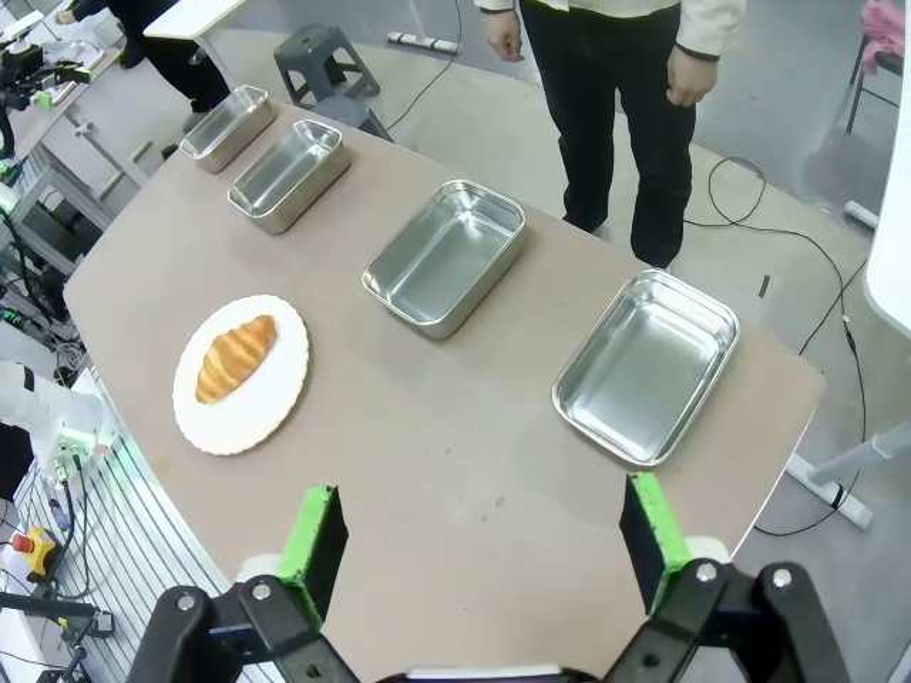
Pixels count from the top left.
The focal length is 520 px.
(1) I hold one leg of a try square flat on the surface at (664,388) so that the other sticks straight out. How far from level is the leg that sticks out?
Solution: About 90°.
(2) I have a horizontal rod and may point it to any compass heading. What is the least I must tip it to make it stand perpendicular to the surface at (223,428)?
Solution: About 84°.
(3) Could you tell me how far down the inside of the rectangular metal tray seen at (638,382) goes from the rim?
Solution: About 5.1 cm.
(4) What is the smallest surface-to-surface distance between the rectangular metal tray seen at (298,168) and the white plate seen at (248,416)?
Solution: About 10.4 cm.
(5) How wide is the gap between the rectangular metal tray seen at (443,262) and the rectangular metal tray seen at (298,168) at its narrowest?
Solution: About 18.9 cm.
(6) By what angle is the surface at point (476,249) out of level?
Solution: About 3°.
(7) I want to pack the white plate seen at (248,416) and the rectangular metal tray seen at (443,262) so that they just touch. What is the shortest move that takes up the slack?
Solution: About 9.7 cm.
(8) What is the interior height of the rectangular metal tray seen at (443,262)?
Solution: About 5.2 cm.
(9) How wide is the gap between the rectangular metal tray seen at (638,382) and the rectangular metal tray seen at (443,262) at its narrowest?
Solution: About 12.5 cm.
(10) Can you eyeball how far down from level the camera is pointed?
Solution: About 61°.
